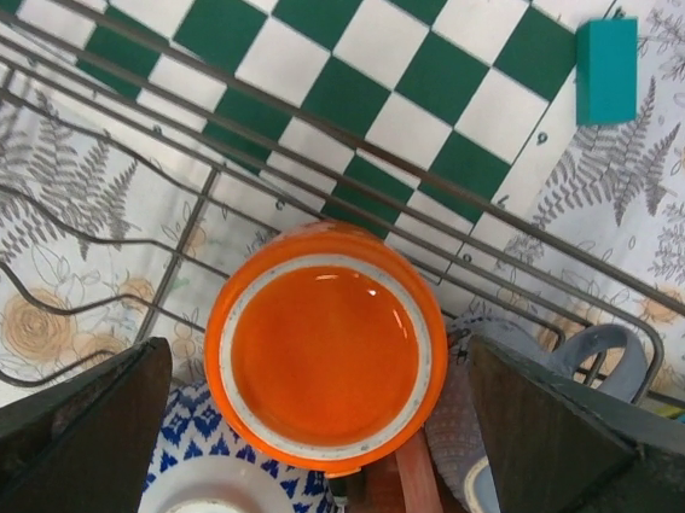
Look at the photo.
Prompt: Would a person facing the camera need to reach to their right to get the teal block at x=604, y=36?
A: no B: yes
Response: A

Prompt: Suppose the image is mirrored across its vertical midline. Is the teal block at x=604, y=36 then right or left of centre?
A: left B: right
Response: A

